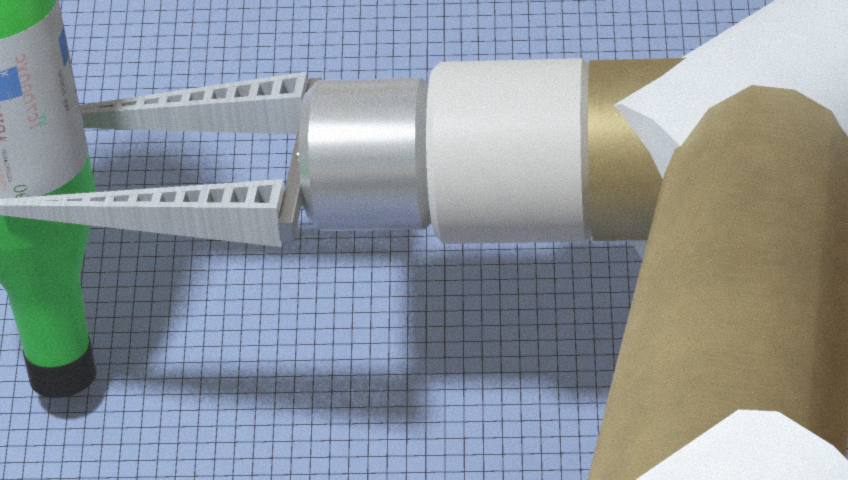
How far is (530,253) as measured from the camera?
1.088 metres

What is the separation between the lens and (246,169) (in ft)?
3.684

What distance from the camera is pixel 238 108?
986mm

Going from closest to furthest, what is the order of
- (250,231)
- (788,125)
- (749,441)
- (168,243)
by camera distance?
(749,441)
(788,125)
(250,231)
(168,243)

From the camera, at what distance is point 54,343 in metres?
1.013

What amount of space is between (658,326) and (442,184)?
219 millimetres

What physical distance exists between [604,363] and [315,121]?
200mm

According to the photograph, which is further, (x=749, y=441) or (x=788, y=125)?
(x=788, y=125)

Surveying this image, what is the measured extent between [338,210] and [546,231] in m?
0.084

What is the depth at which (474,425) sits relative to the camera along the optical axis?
3.397 feet

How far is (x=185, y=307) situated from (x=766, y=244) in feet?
1.274

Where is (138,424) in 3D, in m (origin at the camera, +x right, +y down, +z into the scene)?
(-0.127, 0.082, 1.043)

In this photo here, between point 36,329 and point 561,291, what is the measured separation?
0.240 meters

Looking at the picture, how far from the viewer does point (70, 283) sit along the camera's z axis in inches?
39.35

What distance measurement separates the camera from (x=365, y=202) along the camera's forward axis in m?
0.935

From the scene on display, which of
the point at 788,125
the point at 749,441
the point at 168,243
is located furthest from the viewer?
the point at 168,243

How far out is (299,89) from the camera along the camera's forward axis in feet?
3.233

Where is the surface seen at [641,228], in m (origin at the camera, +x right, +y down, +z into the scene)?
(0.086, -0.005, 0.929)

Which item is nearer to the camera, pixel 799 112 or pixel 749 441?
pixel 749 441

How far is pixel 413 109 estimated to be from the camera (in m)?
0.930

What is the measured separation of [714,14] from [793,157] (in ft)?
1.125

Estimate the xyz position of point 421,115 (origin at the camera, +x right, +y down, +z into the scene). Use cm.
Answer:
(-0.1, -4.9, 93.1)
